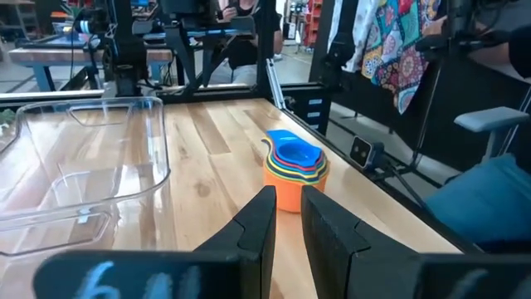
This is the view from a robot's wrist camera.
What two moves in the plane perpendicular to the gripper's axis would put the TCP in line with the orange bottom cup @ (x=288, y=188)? Right by 1.4 centimetres and down by 9.4 centimetres
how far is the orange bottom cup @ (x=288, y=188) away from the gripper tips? Roughly 21.2 centimetres
